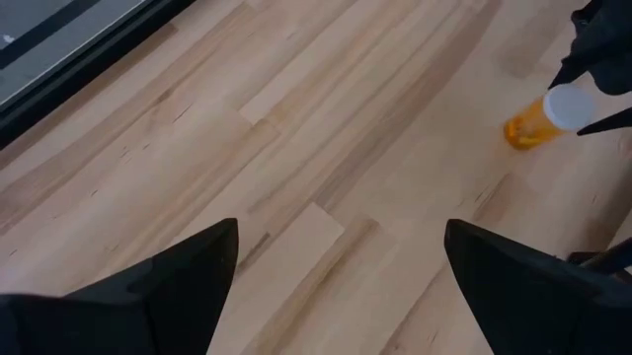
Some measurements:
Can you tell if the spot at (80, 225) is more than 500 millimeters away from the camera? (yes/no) No
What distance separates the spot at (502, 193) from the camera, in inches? Somewhere near 13.1 inches.
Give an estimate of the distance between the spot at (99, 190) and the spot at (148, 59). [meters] Straight line: 0.147 meters.
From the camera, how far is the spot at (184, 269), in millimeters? Close to 70 millimeters.
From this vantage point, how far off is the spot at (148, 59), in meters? I'd say 0.338 meters.
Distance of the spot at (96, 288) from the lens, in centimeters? About 6.1 centimeters from the camera.
